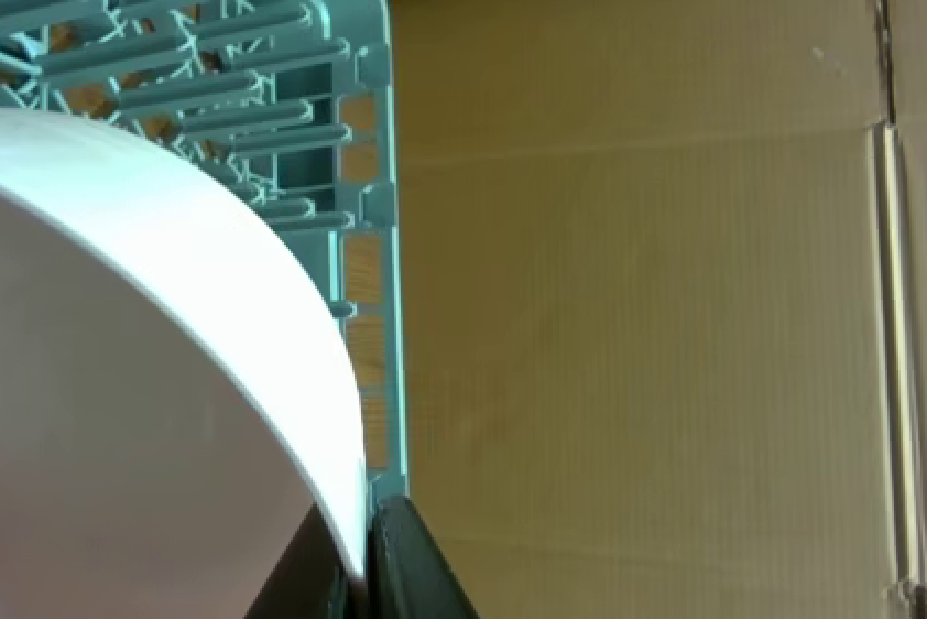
- the white bowl at (12, 428) distance from fingertips: 3.2 in
